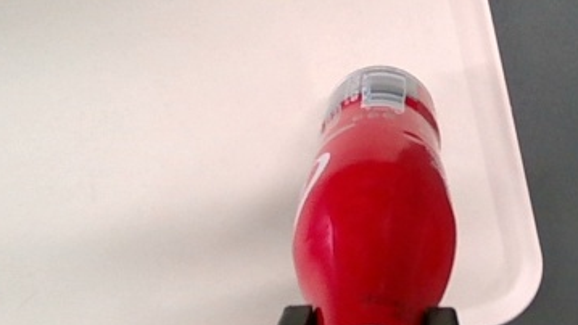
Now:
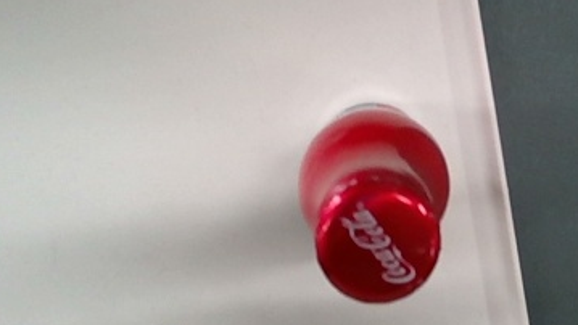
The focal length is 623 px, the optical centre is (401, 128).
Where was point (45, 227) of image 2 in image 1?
[82, 166]
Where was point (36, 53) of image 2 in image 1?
[61, 4]
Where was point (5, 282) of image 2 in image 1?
[49, 218]
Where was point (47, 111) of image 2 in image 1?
[76, 58]
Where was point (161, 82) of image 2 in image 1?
[179, 25]
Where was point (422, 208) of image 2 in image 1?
moved
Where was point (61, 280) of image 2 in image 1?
[100, 214]
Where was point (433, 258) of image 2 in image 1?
moved
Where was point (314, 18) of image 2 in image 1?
out of view
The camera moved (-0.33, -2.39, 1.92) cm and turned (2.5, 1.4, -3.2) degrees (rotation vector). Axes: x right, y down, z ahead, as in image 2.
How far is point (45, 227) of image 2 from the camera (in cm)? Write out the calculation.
Match in image 1: (82, 166)
Lens distortion: small
Corrected for the turn = (82, 166) rotated by (-2.5, -1.4, 3.2) degrees = (59, 175)
Shift in y = 175 − 227 = -52 px
Pixels from centre = 175 − 128 = 47 px
Depth = (focal length × move down − pixels from centre × move ahead) / shift = (623 × (-2.39) − 47 × 1.92) / (-52) = (-1488.97 − 90.24) / (-52) = -1579.21 / (-52) = 30.4 cm
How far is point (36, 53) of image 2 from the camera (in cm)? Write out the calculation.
Match in image 1: (61, 4)
Lens distortion: small
Corrected for the turn = (61, 4) rotated by (-2.5, -1.4, 3.2) degrees = (51, 11)
Shift in y = 11 − 53 = -42 px
Pixels from centre = 11 − 128 = -117 px
Depth = (focal length × move down − pixels from centre × move ahead) / shift = (623 × (-2.39) − (-117) × 1.92) / (-42) = (-1488.97 − (-224.64)) / (-42) = -1264.33 / (-42) = 30.1 cm
